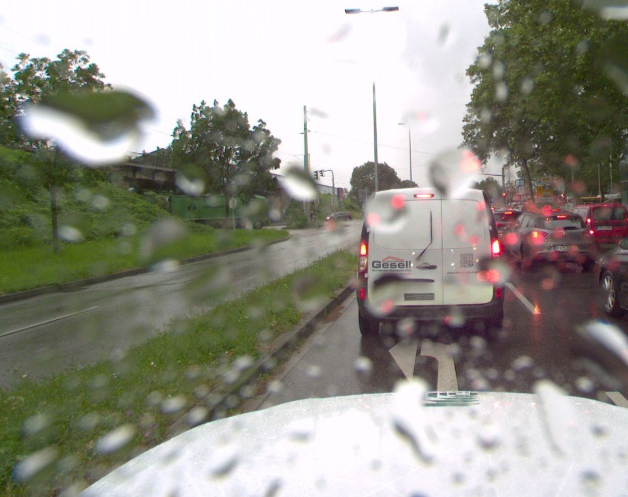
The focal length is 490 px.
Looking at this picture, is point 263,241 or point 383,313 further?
point 263,241

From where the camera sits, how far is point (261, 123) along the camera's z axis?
33.2m

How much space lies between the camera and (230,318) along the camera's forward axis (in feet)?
20.9

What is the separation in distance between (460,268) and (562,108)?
48.7ft

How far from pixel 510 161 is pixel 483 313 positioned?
160 feet

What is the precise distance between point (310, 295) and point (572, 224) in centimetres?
644

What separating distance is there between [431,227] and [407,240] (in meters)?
0.32

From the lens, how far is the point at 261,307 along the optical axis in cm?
710

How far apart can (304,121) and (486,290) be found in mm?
50514

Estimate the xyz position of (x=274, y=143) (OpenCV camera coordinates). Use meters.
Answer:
(-2.61, -6.97, 34.23)

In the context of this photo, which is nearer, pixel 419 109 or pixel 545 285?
pixel 419 109

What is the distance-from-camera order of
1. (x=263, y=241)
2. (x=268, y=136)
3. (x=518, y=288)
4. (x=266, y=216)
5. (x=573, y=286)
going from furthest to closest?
(x=266, y=216)
(x=268, y=136)
(x=263, y=241)
(x=573, y=286)
(x=518, y=288)

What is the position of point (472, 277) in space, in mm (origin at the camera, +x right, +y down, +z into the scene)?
(1745, 338, 5374)

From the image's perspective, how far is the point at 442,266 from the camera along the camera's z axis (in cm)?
545

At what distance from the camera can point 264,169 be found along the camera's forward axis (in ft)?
110

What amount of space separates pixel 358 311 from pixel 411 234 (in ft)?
3.42

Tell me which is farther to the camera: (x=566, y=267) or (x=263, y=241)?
(x=263, y=241)

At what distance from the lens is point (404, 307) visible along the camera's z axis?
5545mm

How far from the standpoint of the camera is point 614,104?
18.1m

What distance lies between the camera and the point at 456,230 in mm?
5402

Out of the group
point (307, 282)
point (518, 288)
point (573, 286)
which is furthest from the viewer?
point (573, 286)

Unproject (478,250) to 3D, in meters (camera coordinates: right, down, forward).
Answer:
(1.82, 0.04, 5.36)

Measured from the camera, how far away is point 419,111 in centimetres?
547
